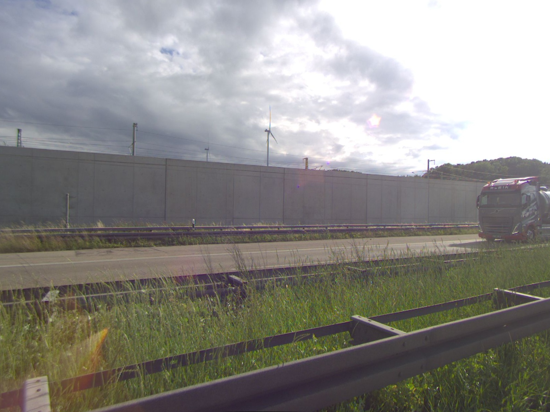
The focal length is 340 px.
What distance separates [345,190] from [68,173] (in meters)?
23.1

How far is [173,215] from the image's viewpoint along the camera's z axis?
24.1 metres

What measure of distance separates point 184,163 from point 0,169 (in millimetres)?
10678

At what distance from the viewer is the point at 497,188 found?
22448 mm

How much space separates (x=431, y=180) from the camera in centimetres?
4021

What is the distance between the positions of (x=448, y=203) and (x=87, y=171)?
39.2m

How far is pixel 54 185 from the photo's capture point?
20235 millimetres

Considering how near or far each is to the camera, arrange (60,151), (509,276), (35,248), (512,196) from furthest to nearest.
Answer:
1. (512,196)
2. (60,151)
3. (35,248)
4. (509,276)

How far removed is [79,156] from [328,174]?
66.8 feet

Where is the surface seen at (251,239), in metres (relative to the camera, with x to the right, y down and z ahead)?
(-1.44, 1.92, 20.23)

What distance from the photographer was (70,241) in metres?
15.4

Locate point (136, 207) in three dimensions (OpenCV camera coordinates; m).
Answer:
(-9.40, 0.09, 22.78)

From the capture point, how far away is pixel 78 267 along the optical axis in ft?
29.2

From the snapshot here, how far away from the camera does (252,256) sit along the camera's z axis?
11.7 metres

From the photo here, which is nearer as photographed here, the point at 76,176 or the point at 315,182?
the point at 76,176

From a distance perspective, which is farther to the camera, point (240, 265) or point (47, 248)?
point (47, 248)

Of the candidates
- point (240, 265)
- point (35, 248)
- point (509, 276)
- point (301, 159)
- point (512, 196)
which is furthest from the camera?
point (301, 159)

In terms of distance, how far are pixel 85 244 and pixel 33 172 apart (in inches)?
303

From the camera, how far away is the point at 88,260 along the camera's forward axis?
34.3 feet

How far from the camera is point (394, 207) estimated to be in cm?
3671

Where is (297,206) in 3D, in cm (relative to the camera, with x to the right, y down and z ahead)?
(201, 8, 2995)

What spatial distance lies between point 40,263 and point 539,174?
88.4 ft

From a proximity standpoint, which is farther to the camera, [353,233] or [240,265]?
[353,233]
